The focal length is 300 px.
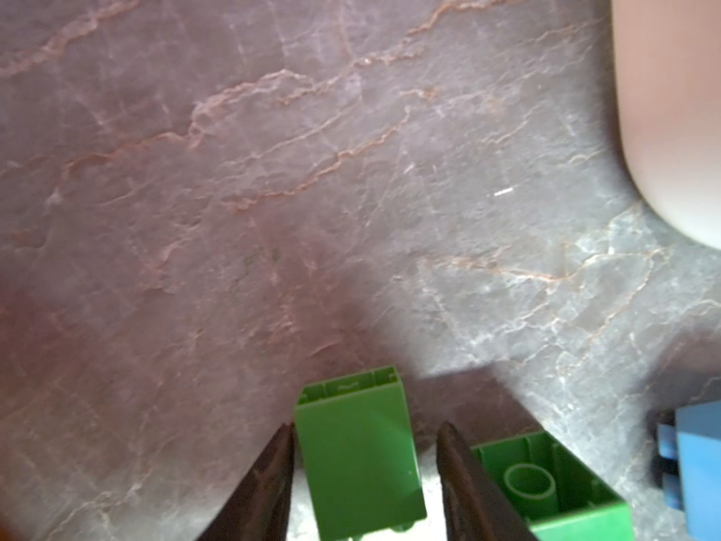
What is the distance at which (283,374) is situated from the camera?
10.0cm

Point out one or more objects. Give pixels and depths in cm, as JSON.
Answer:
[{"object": "small green brick", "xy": [358, 450], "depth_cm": 8.6}]

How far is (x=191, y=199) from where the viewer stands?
98mm

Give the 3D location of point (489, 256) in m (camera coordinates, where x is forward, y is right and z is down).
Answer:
(0.100, 0.043, -0.004)

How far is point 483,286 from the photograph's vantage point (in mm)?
100

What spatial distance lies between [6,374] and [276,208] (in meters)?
0.099

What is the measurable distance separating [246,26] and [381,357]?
10.8 centimetres

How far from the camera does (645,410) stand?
103mm

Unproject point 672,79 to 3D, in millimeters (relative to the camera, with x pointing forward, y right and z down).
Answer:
(72, 76, -44)

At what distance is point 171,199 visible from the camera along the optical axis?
98 mm

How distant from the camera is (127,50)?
9.6cm

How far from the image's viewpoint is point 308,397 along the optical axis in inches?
3.66

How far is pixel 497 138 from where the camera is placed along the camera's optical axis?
9.9cm

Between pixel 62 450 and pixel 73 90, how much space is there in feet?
0.350

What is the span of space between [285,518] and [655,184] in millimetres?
137
